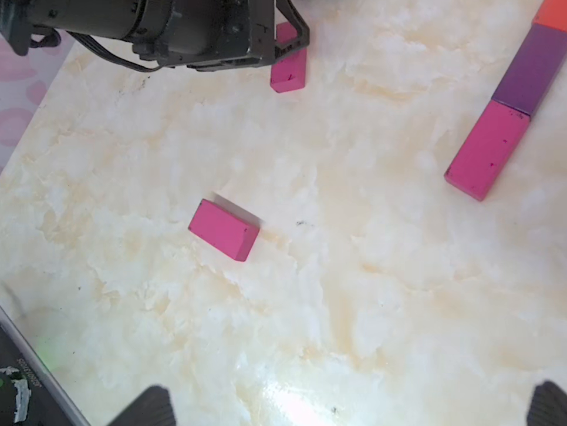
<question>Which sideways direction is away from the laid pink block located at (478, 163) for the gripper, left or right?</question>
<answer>Left.</answer>
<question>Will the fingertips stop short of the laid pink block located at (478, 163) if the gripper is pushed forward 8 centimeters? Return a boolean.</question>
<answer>True</answer>
